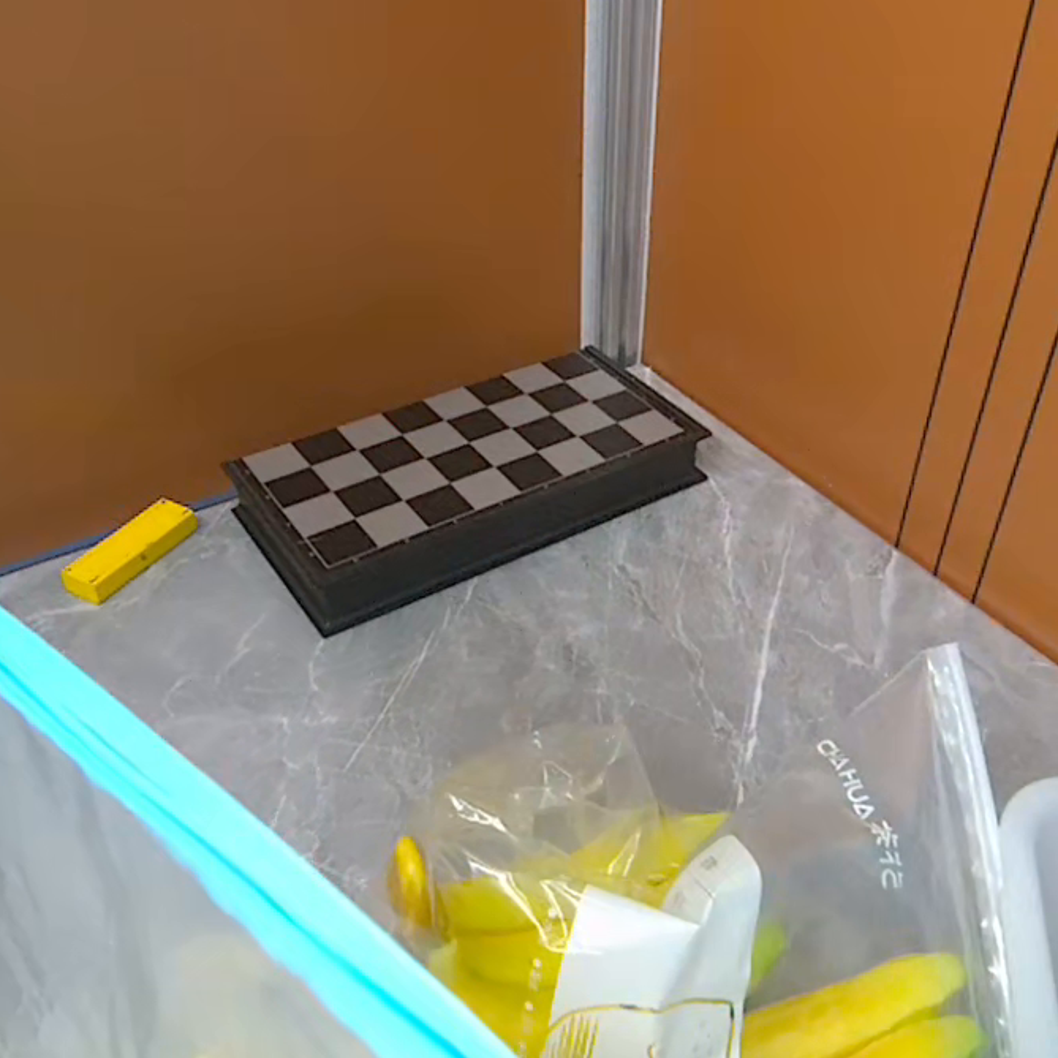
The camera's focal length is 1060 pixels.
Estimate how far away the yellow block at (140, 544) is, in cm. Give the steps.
Real span ≈ 9.3 cm
Opposite edges: (72, 593), (191, 509)
Apparent span = √((191 - 72)² + (593 - 509)²) = 146 px
Depth = focal length · real span / apparent span = 1060 · 9.3 / 146 = 67.5 cm
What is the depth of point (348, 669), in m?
0.652
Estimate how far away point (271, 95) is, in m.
0.710
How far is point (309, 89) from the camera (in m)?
0.722
